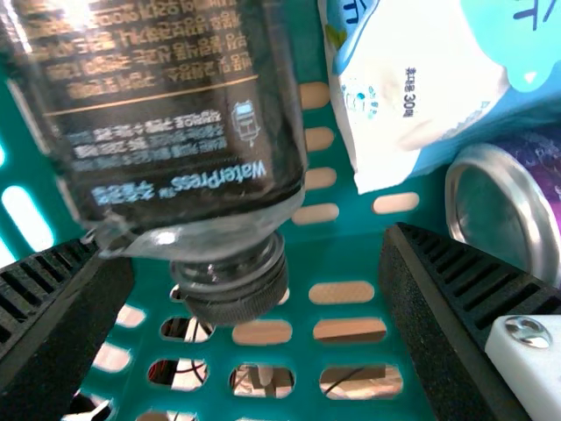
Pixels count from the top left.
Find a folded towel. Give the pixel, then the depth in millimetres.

I can't spot any folded towel.

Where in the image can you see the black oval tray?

I'd need a view that shows the black oval tray, and this one doesn't.

Point to a coffee bottle.

(166, 123)

In this photo, does the spot at (277, 28) lie less than 120 millimetres from the point the shot was taken from?

yes

